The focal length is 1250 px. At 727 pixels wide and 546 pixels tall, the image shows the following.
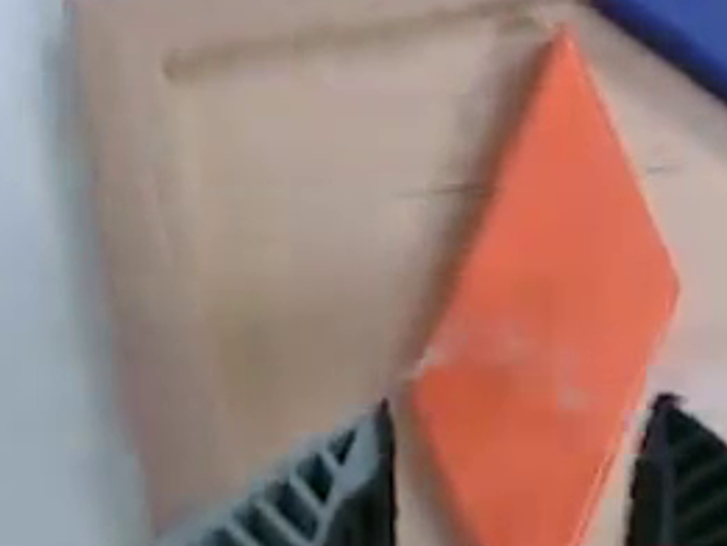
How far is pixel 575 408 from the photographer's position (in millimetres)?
153

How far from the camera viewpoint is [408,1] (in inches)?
5.84

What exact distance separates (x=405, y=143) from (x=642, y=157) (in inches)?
1.16

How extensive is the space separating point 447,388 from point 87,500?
4.6 centimetres

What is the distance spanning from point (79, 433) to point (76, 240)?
0.02 metres

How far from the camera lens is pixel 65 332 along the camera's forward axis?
0.16 m

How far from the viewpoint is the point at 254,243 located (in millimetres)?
155

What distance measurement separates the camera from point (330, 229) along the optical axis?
6.11 inches

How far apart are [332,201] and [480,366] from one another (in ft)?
0.09

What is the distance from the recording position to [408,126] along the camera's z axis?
0.507ft

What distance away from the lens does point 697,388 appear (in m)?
0.15

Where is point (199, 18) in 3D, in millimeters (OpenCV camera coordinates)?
(-19, -30, 149)

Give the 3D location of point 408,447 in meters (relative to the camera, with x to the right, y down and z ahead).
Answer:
(0.006, 0.021, 0.156)

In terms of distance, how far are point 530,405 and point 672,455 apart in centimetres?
3.9

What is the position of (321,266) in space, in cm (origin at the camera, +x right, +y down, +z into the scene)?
(-0.5, -0.1, 15.5)

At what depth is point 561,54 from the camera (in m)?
0.15

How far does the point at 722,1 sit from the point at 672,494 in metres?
0.07

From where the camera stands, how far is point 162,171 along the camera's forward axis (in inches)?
5.97
